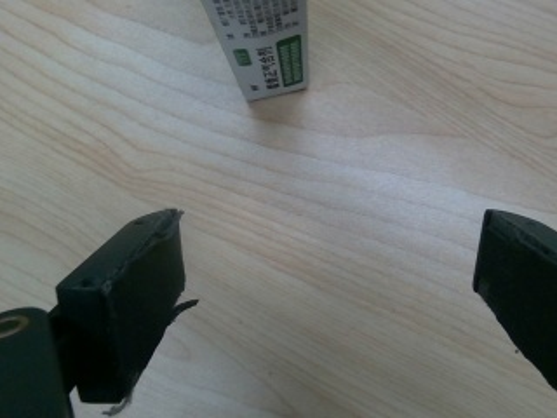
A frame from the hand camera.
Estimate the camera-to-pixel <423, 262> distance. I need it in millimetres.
153 millimeters
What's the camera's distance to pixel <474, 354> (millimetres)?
148 millimeters
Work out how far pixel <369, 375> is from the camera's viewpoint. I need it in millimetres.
150 millimeters
